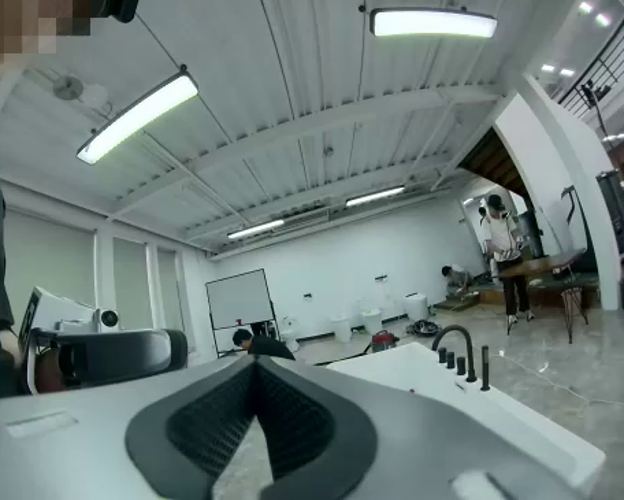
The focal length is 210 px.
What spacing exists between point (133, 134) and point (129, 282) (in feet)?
7.788

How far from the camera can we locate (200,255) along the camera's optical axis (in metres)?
4.629

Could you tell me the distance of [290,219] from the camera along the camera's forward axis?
170.61 inches

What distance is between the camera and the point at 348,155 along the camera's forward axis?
123.53 inches

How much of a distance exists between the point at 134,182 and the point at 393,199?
5393 millimetres

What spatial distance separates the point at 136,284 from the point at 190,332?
1592 millimetres

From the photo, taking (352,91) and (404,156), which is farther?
(404,156)

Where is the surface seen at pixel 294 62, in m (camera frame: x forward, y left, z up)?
(1.418, 0.058, 1.588)

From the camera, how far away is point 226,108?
1.633 m

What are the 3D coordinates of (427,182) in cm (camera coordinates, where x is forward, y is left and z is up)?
(483.5, -285.5, 159.6)

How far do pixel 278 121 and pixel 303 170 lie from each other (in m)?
1.185

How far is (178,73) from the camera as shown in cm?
90.7

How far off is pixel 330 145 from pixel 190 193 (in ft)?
7.151

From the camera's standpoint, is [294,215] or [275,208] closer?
[275,208]

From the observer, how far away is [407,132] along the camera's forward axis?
2.889m

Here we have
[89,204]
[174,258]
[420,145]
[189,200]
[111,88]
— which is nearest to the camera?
[111,88]

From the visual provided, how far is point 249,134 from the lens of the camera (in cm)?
209.0

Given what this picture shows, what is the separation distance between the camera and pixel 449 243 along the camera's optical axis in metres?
5.148

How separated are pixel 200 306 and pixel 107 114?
4.045 meters

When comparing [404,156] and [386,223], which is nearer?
[404,156]

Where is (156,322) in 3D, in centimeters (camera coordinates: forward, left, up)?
(277.2, 259.4, -127.3)

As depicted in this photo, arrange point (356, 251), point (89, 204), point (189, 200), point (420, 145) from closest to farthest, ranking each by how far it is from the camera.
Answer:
point (89, 204) → point (189, 200) → point (420, 145) → point (356, 251)

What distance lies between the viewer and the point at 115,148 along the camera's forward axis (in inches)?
54.96
